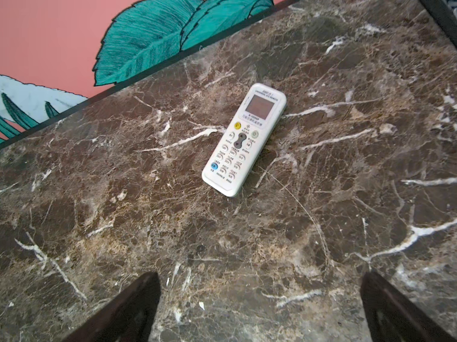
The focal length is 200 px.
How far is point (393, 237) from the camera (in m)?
0.200
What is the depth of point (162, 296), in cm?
23.8
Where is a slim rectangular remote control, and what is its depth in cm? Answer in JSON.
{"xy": [229, 165], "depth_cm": 23.5}
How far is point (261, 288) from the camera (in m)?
0.216
